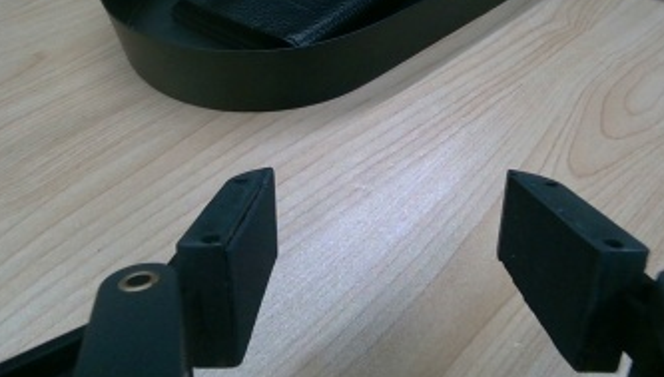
Estimate the real-world distance between the surface at (403, 352) and the tray at (254, 78). Use cm. Answer: Roughly 11.6 cm in a straight line.
Would you say the tray at (254, 78) is behind the surface at (403, 352), depth-wise, from the camera's view? Yes or no? Answer: Yes
Between the surface at (330, 272) and the surface at (523, 20), which is at greater depth? Answer: The surface at (523, 20) is the farther one.
Out of the surface at (12, 8) and the surface at (210, 172), which is closer in? Answer: The surface at (210, 172) is closer to the camera.
So how far away from us is the surface at (551, 256) in this picture (cm)? Answer: 7.9 cm from the camera.
